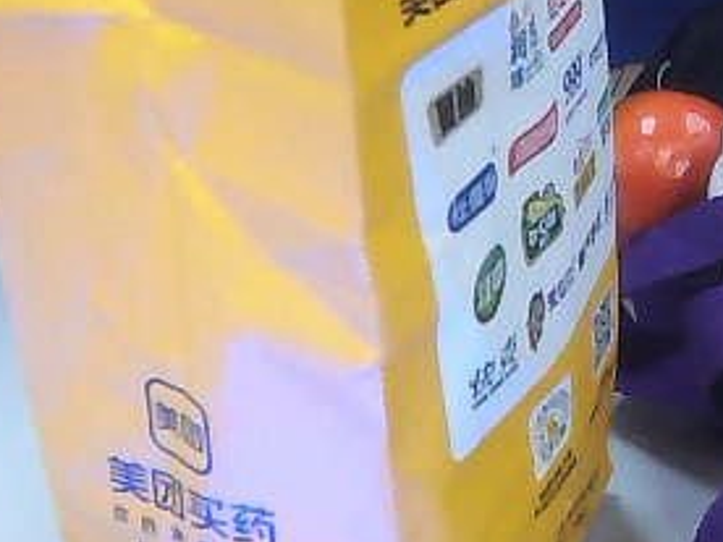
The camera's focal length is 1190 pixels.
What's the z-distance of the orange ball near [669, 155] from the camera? Roughly 49.8 cm.
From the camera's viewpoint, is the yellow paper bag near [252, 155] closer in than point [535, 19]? Yes.
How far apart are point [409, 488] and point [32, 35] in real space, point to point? Roughly 11.5 cm.
